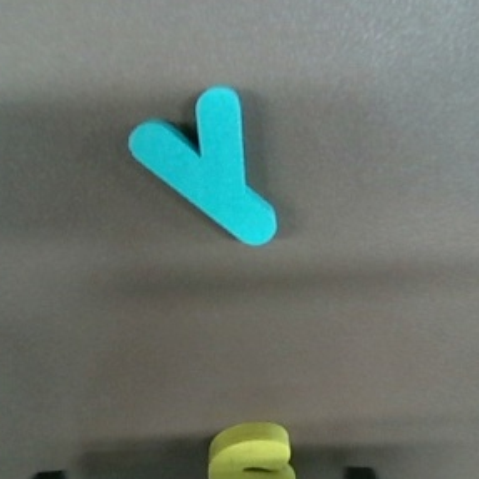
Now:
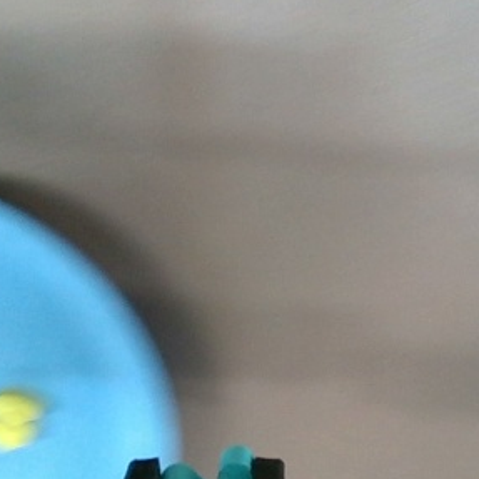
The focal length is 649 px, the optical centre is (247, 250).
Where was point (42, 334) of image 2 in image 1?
out of view
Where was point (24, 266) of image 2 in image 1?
out of view
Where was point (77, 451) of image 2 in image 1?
out of view
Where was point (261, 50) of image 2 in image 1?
out of view
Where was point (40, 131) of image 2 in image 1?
out of view
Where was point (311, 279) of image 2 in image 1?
out of view
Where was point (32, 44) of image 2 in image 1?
out of view
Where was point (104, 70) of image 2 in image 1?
out of view
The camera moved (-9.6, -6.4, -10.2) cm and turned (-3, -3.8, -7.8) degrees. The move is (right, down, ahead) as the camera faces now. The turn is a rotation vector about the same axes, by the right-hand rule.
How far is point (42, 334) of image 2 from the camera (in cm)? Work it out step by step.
In image 1: out of view, so can't triangulate
Depth ≈ 24.5 cm
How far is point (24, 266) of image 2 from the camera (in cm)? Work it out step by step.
In image 1: out of view, so can't triangulate
Depth ≈ 23.3 cm
